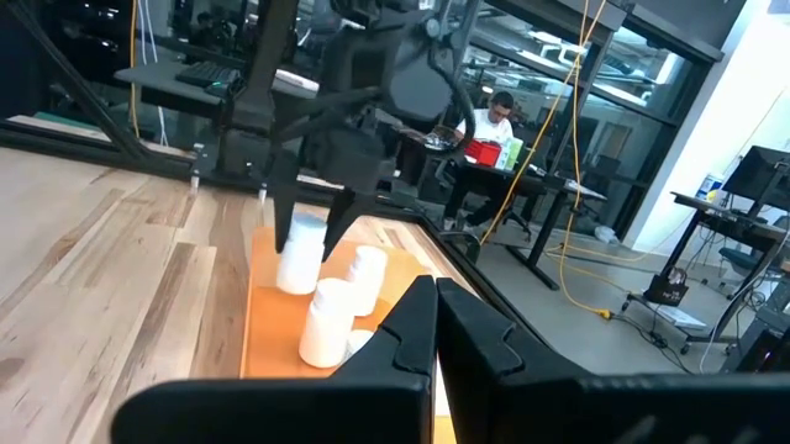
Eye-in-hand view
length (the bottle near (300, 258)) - 0.081 m
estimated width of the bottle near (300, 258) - 0.038 m
